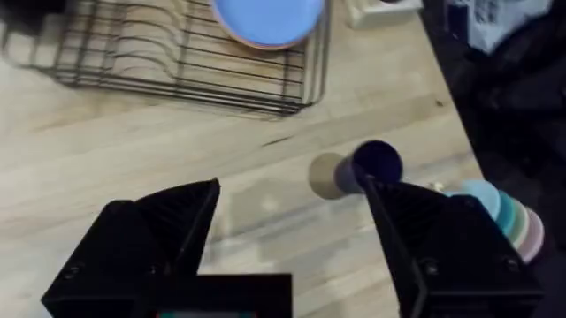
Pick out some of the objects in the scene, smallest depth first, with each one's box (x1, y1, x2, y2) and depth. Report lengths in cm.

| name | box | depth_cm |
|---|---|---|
| pastel plastic cup | [509, 200, 530, 249] | 43.0 |
| pastel plastic cup | [517, 208, 545, 263] | 43.9 |
| dark blue cup | [334, 140, 402, 193] | 47.4 |
| blue plate | [211, 0, 325, 46] | 51.9 |
| black wire dish rack | [27, 0, 332, 116] | 51.9 |

